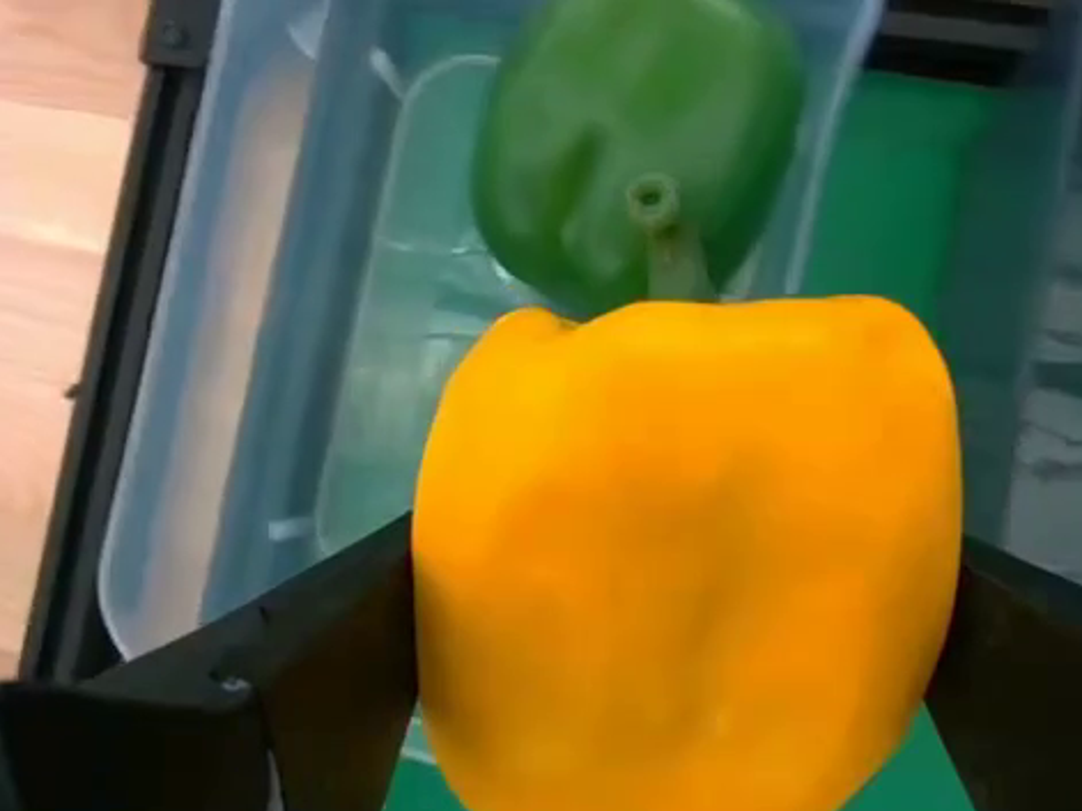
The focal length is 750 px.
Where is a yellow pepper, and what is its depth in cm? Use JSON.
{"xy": [690, 492], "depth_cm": 8.0}
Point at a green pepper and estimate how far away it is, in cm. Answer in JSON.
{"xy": [632, 157], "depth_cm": 16.1}
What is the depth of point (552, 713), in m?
0.084
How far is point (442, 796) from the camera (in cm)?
23.4
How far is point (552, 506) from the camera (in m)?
0.080
